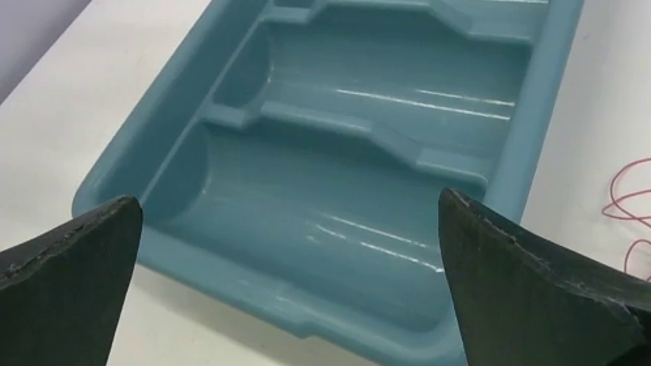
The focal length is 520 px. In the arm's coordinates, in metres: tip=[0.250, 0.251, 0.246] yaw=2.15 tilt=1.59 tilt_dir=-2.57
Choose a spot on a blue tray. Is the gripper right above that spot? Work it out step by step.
Blue tray: pixel (373, 64)
Where the gripper would land: (394, 356)
Offset right in the image ~ 0.001 m
Offset up in the image ~ 0.270 m
Image right, in the arm's axes = (cos(yaw), sin(yaw)) = (cos(2.15), sin(2.15)) = (-0.547, 0.837)
Image up, in the arm's axes = (-sin(yaw), cos(yaw)) = (-0.837, -0.547)
Move = offset right * image right + offset up * image up = 0.001 * (-0.547, 0.837) + 0.270 * (-0.837, -0.547) = (-0.227, -0.147) m
Target = tip + move = (0.250, 0.251) + (-0.227, -0.147) = (0.023, 0.104) m
Length of the move = sqrt((-0.227)**2 + (-0.147)**2) = 0.270 m
Lined up (within 0.02 m)? 0.270 >= 0.02, so no
